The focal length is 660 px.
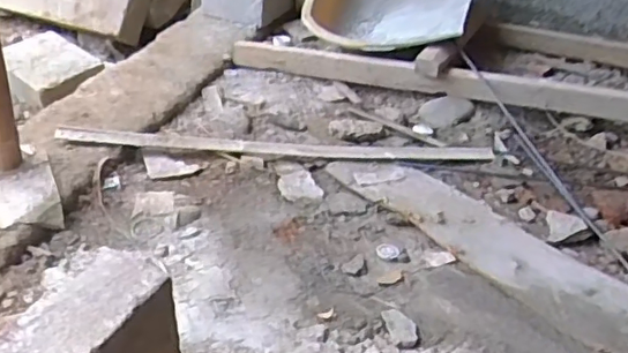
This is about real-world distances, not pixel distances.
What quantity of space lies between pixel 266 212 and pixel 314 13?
2.508 ft

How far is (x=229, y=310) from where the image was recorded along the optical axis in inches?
36.90

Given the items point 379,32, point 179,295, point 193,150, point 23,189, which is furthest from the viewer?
point 379,32

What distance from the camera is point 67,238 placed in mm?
1045

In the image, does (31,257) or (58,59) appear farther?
(58,59)

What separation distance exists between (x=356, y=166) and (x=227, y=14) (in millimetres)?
685

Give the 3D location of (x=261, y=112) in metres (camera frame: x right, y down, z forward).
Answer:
(-0.114, -0.139, 1.423)

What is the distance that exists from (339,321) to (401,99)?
2.404 feet

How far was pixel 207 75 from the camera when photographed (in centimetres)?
149.7

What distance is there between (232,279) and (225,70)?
0.731m

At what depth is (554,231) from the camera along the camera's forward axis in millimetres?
1168

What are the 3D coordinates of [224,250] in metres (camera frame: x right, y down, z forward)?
(-0.143, 0.119, 1.047)

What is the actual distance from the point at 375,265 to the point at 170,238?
0.335 metres

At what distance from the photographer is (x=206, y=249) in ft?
3.424

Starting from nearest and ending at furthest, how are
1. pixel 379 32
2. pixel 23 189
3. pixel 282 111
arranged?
pixel 23 189 → pixel 282 111 → pixel 379 32

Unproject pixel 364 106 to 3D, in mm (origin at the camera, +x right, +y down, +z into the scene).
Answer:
(114, -160, 1520)

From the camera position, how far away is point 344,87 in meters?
1.557

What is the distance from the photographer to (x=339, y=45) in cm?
160.5

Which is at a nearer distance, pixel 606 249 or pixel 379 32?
pixel 606 249

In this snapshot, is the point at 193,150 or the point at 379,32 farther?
the point at 379,32

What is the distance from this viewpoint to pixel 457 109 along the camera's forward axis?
1466 millimetres

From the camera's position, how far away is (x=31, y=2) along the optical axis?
75.62 inches

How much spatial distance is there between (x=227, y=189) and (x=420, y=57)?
0.558 meters
